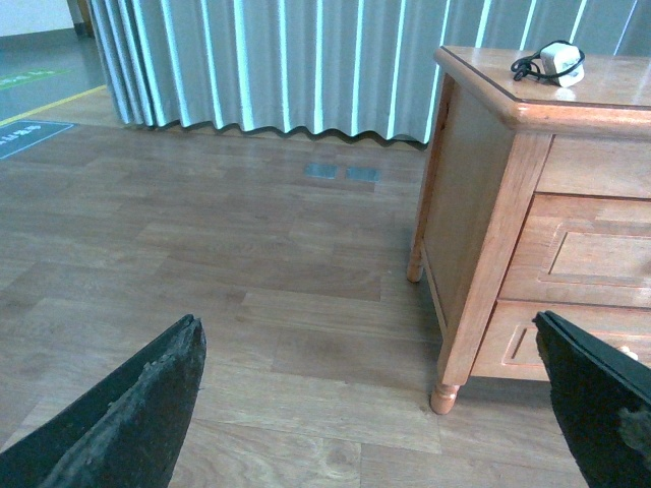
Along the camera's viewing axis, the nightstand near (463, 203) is 0.585 meters out.
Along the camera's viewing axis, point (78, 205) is 1.273 meters out.
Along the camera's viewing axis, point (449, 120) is 0.705 meters out.
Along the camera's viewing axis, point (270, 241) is 1.129 meters out.
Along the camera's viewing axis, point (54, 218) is 1.199 meters out.
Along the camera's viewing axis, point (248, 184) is 1.454 meters out.
